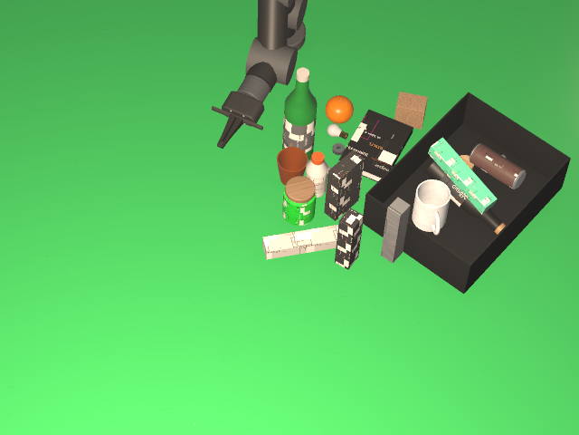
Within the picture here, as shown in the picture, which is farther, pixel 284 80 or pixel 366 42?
pixel 366 42

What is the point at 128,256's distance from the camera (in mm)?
3889

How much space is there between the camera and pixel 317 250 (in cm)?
391.3

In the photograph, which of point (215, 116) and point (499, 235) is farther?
point (215, 116)

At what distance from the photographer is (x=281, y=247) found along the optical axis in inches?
152.62

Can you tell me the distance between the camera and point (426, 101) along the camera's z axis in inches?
160.93

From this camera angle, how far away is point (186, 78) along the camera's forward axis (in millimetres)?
4192

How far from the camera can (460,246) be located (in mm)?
3934

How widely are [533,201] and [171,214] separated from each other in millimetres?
848

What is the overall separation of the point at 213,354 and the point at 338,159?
604 mm

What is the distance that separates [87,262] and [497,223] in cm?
96.1

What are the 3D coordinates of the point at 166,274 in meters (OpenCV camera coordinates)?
(-0.285, 0.130, 3.865)

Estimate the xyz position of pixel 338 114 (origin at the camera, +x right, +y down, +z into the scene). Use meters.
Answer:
(0.120, -0.250, 4.082)

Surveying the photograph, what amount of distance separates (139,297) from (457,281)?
72.8 cm

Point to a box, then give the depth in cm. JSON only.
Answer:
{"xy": [411, 110], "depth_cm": 407.6}

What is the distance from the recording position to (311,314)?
3.817 m

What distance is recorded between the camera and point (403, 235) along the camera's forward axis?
3844mm

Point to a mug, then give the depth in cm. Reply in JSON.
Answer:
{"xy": [431, 206], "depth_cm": 399.2}

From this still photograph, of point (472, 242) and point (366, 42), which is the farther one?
point (366, 42)
